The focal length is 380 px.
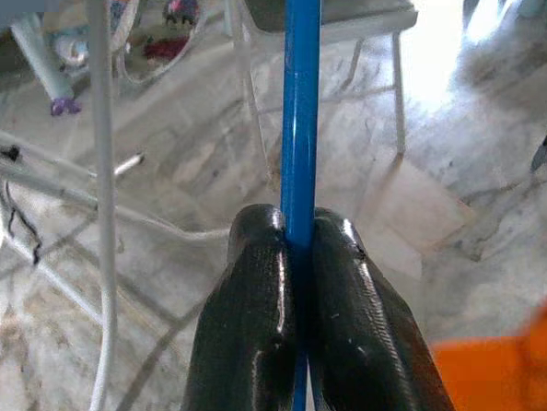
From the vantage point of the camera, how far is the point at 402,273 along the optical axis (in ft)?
2.785

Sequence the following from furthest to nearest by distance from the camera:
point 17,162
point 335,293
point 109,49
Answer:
point 17,162 > point 109,49 > point 335,293

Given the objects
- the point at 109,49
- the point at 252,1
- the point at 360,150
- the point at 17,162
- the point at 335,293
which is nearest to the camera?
the point at 335,293

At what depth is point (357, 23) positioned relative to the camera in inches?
30.09

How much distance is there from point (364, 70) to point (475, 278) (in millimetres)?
831

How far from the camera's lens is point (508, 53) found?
1.347 m

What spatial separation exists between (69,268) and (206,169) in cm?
43.8

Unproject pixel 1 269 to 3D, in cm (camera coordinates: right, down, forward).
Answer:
(-67.0, 15.8, 91.4)

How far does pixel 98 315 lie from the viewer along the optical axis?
0.714 metres

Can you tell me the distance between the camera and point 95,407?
0.653 metres

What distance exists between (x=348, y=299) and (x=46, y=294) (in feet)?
3.236

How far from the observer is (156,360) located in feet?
2.503

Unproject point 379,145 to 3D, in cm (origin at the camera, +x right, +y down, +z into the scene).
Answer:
(30.9, -17.6, 109.7)

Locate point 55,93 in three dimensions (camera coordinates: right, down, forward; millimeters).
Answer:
(-766, -394, 1302)

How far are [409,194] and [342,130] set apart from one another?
0.299 m

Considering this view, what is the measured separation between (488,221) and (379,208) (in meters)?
0.256

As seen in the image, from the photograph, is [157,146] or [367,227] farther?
[157,146]

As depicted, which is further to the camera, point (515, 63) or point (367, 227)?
point (515, 63)

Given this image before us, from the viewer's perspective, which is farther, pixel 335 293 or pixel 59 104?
pixel 59 104

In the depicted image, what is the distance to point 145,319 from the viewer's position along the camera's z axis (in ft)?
2.688

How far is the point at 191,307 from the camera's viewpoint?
2.717 feet

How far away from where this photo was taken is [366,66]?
53.33 inches

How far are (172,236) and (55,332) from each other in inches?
13.48
